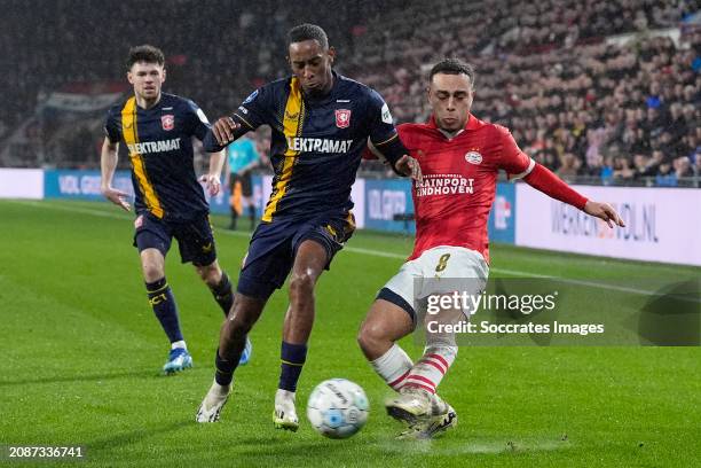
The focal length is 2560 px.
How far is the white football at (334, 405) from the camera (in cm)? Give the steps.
Opposite edges: (306, 408), (369, 408)
Real size ≈ 27.6 cm
Size in the image = 369 − 306 = 63 px
Depth = focal length × real size ÷ size in the image = 2560 × 27.6 ÷ 63 = 1121.5 cm
